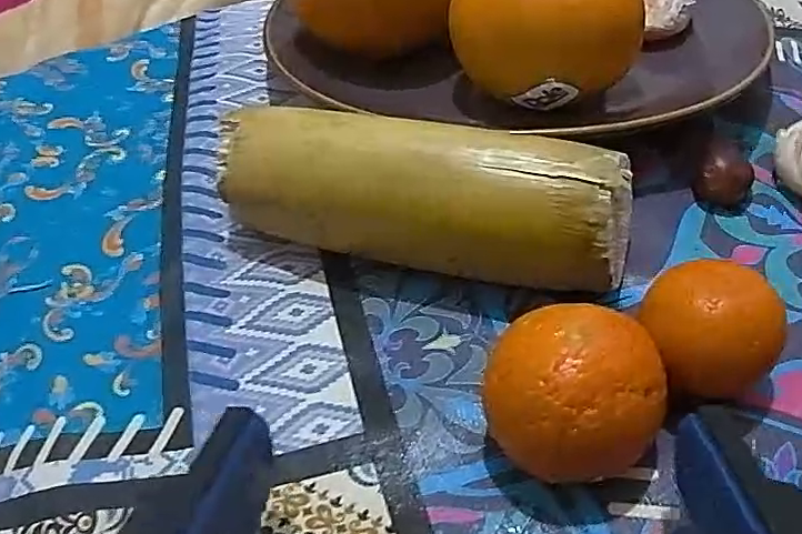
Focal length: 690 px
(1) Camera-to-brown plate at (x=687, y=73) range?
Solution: About 232 millimetres from the camera.
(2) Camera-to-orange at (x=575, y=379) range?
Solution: About 121 millimetres from the camera.
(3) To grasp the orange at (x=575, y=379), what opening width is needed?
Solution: Close to 34 millimetres.
